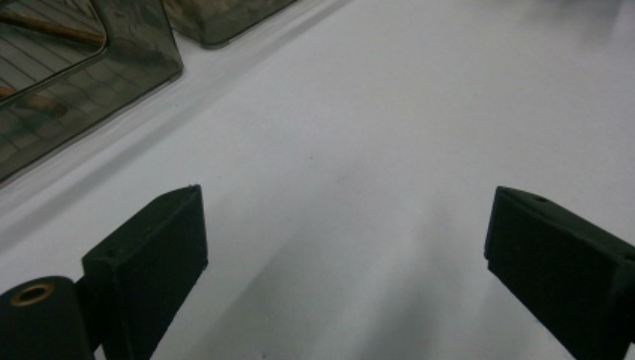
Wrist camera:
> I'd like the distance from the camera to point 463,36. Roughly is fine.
Looks like 23 cm.
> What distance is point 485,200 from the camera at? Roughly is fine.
Point 485,200 sits about 14 cm away.
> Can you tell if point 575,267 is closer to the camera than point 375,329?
Yes.
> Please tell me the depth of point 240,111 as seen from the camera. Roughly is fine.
Around 17 cm.
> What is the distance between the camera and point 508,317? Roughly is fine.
Looks like 11 cm.
